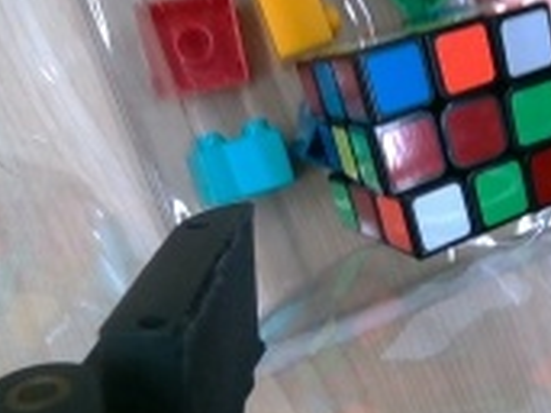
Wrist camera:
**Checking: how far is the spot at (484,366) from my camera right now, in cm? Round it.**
Roughly 27 centimetres

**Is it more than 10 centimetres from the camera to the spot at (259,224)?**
Yes

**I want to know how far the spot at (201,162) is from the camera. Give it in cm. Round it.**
Roughly 24 centimetres

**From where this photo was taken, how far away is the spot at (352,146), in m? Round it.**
Roughly 0.19 metres

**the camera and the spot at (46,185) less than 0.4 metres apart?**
Yes

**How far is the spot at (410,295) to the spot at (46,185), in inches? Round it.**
Roughly 6 inches

